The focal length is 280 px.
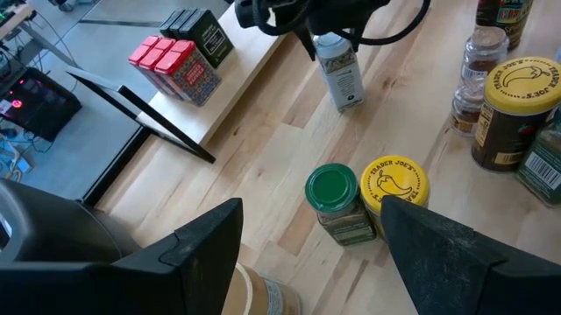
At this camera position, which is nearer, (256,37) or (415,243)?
(415,243)

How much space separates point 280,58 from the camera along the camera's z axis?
0.53 m

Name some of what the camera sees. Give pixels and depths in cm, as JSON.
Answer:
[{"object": "green-lidded", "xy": [332, 188], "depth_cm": 23.1}]

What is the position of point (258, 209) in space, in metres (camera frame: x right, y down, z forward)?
(-0.033, 0.067, 0.381)

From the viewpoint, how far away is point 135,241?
420 mm

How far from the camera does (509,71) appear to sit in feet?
0.72

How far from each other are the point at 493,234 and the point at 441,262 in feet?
0.83

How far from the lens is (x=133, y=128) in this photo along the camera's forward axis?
2.19m

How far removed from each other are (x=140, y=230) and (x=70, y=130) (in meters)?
2.82

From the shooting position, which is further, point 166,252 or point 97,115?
point 97,115

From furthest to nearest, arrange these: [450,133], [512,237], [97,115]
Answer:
[97,115], [450,133], [512,237]

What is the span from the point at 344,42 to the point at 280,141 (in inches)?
6.55

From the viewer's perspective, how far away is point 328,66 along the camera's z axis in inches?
13.30

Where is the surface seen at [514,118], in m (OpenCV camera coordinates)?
(0.180, -0.032, 0.218)

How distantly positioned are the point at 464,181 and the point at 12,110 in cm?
333.9

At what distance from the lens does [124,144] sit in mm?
558

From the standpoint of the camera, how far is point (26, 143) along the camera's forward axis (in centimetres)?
281.3

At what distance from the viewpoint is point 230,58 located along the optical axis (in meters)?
0.51
